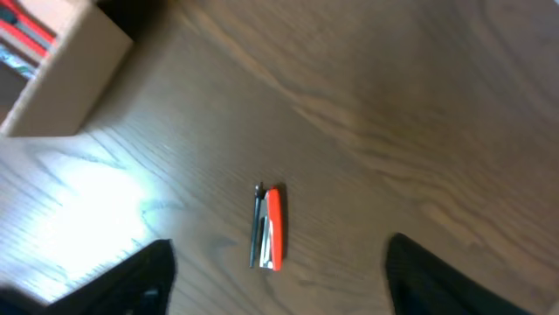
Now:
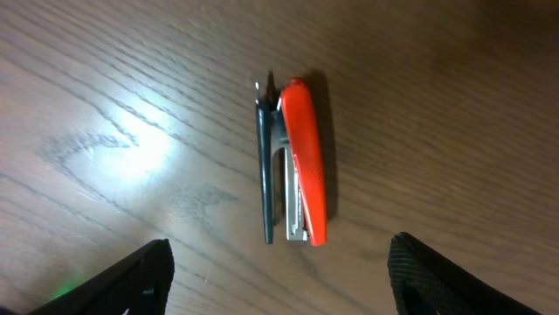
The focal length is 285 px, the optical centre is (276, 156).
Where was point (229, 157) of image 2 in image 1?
[235, 220]
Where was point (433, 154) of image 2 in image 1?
[334, 227]
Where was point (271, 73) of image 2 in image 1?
[262, 182]
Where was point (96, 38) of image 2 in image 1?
[184, 157]
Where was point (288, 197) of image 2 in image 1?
[264, 242]
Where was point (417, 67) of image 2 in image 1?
[326, 186]
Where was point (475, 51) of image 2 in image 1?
[349, 182]
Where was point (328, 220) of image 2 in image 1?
[282, 258]
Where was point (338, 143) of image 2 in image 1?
[290, 217]
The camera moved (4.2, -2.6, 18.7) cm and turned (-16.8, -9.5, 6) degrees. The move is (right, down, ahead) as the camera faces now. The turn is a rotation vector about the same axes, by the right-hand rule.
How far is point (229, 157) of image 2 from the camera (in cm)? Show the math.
In image 1: (235, 220)
Lens distortion: small
With the camera's turn undone = (235, 220) rotated by (16.8, 9.5, -6) degrees = (286, 136)
Shift in x = 286 - 229 = 57 px
Pixels from centre = 286 - 276 = 10 px
Depth = (focal length * move right - pixels from centre * move ahead) / shift = (285 * 4.2 - 10 * 18.7) / 57 = (1197 - 187) / 57 = 1010 / 57 = 17.7 cm
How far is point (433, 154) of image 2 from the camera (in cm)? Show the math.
In image 1: (334, 227)
Lens distortion: small
With the camera's turn undone = (334, 227) rotated by (16.8, 9.5, -6) degrees = (386, 134)
Shift in x = 386 - 433 = -47 px
Pixels from centre = 386 - 276 = 110 px
Depth = (focal length * move right - pixels from centre * move ahead) / shift = (285 * 4.2 - 110 * 18.7) / (-47) = (1197 - 2057) / (-47) = -860 / (-47) = 18.3 cm
